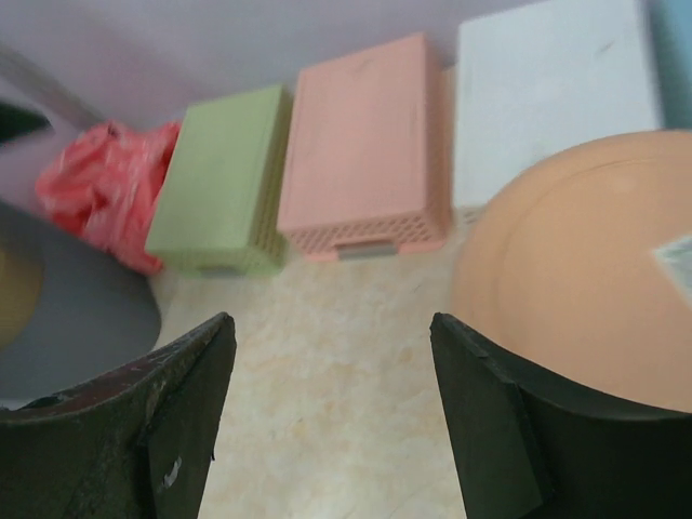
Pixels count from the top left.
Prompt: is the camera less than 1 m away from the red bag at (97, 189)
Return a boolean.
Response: True

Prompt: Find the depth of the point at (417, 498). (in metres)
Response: Its depth is about 0.436 m.

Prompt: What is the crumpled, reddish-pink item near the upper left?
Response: A plastic bag

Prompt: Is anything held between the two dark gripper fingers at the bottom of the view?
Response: No, nothing

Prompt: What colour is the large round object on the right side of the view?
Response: It is a pale orange or peach colour.

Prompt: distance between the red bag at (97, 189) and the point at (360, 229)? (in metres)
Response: I get 0.530 m.

